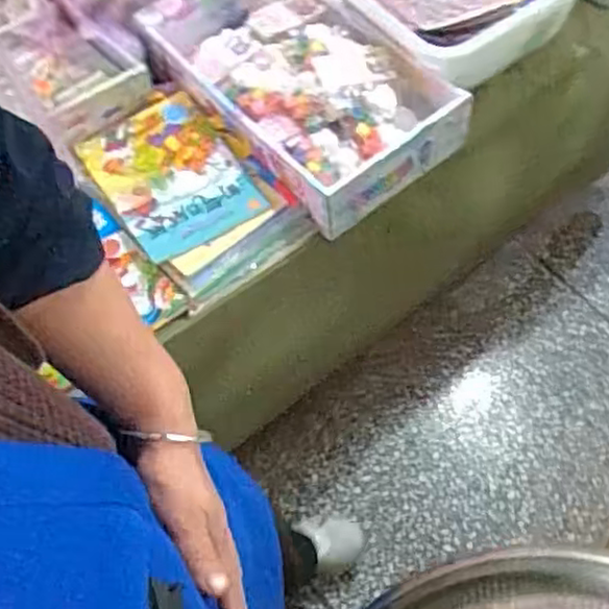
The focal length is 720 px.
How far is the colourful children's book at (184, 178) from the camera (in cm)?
94.9
